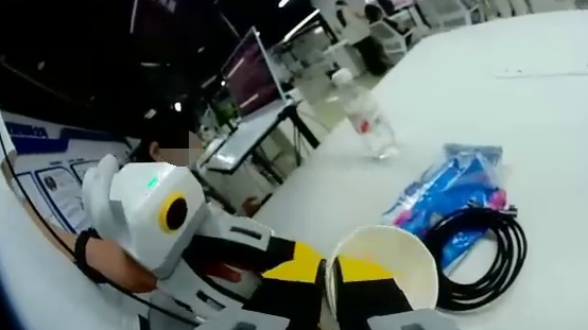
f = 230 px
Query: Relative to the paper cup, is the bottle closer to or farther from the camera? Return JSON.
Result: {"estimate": "farther"}
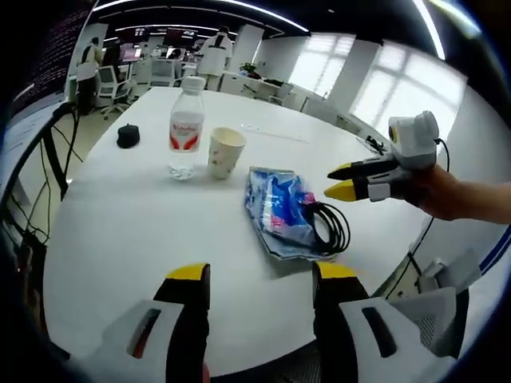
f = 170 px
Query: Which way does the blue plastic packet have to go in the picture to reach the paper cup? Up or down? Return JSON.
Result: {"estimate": "up"}
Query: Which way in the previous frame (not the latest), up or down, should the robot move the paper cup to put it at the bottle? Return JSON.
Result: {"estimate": "up"}
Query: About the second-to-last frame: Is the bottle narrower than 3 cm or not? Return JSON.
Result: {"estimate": false}
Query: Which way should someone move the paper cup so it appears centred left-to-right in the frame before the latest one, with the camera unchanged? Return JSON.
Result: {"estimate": "left"}
